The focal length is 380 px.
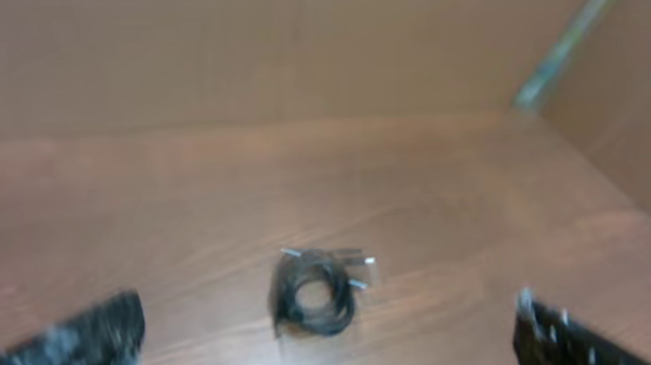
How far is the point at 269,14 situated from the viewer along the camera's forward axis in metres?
0.590

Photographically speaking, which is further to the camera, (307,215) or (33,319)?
(307,215)

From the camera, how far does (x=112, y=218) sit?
0.518 metres

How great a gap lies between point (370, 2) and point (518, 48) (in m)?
0.453

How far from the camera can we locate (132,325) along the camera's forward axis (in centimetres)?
9.1

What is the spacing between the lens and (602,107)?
2.987 feet

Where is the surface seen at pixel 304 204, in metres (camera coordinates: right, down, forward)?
(-0.032, 0.036, 0.617)

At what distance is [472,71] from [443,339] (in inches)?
24.70

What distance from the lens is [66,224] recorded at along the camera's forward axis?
497 millimetres

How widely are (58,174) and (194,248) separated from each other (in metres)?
0.227

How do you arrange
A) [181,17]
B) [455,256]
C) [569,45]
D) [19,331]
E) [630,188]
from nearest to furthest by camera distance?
1. [19,331]
2. [181,17]
3. [455,256]
4. [630,188]
5. [569,45]

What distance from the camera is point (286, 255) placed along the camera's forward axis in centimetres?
54.5

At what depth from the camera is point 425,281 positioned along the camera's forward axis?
0.572 m

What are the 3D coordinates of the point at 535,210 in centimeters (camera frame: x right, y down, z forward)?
(41.9, 5.6, 74.9)

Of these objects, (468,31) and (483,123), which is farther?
(483,123)

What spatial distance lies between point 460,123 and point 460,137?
0.058m

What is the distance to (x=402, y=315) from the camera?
525mm

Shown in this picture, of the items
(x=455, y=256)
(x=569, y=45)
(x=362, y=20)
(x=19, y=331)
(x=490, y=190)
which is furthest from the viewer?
(x=569, y=45)

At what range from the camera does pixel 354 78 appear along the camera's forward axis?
0.753m

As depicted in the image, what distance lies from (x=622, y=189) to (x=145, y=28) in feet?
3.447

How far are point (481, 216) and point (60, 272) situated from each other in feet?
2.134

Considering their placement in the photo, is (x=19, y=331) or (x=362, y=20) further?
(x=362, y=20)

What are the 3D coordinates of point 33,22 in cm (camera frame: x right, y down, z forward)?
(-36.4, -20.0, 47.9)
